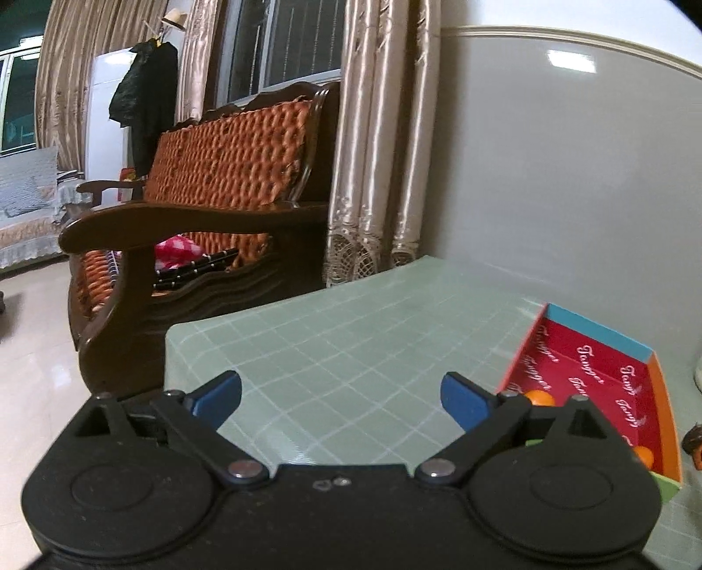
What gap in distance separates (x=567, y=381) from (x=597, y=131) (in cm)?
45.8

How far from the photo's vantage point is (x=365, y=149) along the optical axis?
0.614 meters

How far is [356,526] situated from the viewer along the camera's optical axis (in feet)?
0.148

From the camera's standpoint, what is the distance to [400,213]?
25.59 inches

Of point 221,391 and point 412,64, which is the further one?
point 412,64

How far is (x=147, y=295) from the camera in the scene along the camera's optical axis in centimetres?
52.3

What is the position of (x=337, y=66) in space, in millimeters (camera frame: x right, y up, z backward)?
(-24, 779, -907)

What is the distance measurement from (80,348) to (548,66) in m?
1.049

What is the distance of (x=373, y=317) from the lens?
39.6 cm

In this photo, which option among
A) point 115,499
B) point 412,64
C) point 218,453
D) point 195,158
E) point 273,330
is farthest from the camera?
point 195,158

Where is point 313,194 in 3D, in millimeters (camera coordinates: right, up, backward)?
(-74, 242, -749)

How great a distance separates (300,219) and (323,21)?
34.90 inches

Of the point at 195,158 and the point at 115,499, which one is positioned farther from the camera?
the point at 195,158

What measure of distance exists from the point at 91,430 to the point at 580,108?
722mm

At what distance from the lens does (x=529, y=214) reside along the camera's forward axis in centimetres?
54.5

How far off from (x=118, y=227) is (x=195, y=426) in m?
0.505

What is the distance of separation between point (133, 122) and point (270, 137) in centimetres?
150.3

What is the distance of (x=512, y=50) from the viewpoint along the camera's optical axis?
1.501 ft

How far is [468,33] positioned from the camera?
50.5 centimetres

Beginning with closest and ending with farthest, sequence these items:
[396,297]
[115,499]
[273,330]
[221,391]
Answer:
[115,499], [221,391], [273,330], [396,297]

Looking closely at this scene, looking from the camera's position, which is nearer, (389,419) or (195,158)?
(389,419)

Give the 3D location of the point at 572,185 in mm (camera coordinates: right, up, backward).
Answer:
(417, 205, -466)

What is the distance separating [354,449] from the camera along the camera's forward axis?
20.7 cm
